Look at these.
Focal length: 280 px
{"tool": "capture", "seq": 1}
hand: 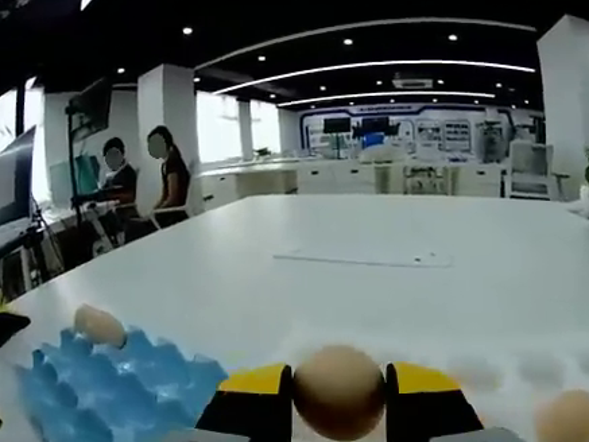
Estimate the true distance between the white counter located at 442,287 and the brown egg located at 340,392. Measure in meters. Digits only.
0.291
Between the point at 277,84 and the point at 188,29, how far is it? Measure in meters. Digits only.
3.361
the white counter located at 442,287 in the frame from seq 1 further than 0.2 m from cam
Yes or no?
Yes
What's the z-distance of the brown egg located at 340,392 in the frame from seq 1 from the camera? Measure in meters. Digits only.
0.087
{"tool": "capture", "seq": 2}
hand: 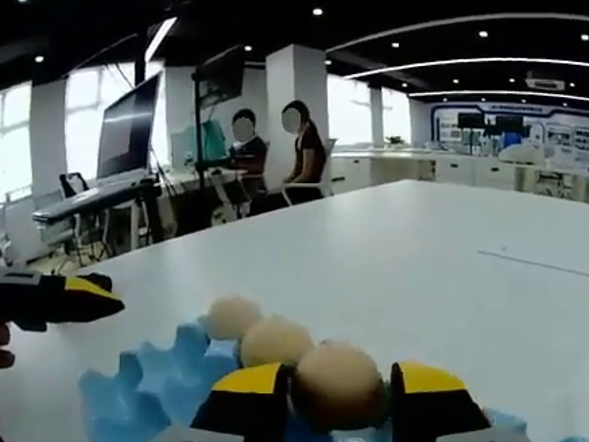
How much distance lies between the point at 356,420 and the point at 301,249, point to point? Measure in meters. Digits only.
0.324
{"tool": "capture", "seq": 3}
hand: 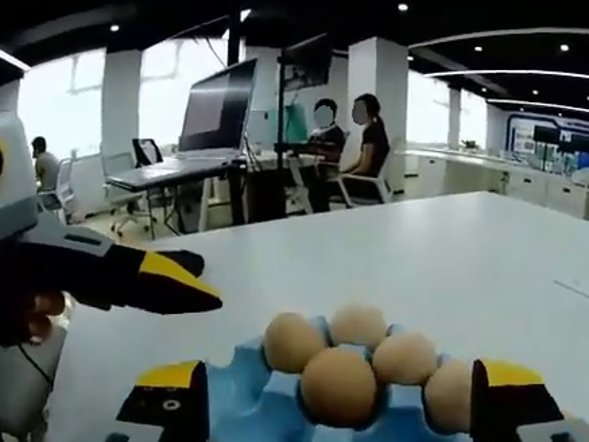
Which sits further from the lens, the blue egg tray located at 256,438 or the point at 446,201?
point at 446,201
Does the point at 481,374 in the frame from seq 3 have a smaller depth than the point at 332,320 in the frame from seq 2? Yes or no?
Yes
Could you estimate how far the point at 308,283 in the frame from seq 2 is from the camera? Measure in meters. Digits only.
0.307
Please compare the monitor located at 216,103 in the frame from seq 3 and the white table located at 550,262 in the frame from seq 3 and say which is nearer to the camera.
white table
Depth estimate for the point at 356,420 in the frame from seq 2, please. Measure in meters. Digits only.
0.094
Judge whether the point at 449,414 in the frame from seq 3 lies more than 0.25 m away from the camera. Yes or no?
No
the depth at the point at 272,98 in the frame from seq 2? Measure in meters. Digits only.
4.508
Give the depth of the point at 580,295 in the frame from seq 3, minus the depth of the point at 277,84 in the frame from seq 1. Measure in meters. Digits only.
-5.677
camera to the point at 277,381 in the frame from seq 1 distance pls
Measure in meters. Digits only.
0.088
